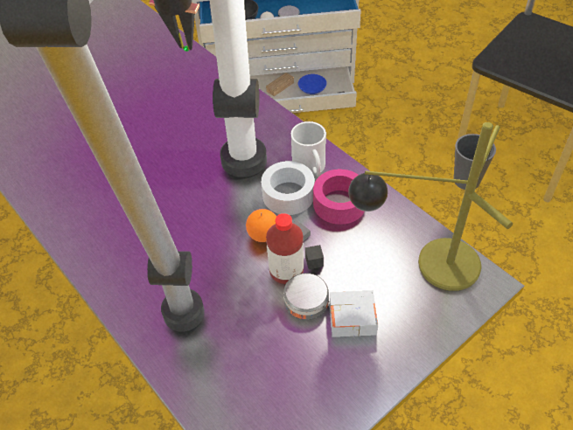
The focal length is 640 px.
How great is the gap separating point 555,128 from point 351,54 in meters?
0.912

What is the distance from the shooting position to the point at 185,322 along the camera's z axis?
3.849 ft

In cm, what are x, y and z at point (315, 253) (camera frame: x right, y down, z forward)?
(5.7, 7.5, 126.3)

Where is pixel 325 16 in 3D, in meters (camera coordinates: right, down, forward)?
(0.150, -0.756, 2.430)

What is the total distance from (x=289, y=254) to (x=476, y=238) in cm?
134.0

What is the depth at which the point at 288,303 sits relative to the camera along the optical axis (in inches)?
46.95

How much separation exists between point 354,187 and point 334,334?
28.1 centimetres

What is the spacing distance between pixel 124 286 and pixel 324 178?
1.529ft

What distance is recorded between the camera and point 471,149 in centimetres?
126.2

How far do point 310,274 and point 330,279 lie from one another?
53 millimetres

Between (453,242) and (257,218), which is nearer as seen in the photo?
(453,242)

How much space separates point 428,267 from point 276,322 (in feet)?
1.026

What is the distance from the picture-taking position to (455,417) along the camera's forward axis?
1.927 meters

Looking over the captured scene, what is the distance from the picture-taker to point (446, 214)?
7.912ft

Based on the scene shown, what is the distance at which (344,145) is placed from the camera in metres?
2.659

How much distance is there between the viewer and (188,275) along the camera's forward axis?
1.099 metres

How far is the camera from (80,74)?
2.099 feet

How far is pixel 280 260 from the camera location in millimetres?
1196

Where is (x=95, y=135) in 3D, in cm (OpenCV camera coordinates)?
(-21.6, -9.1, 72.3)
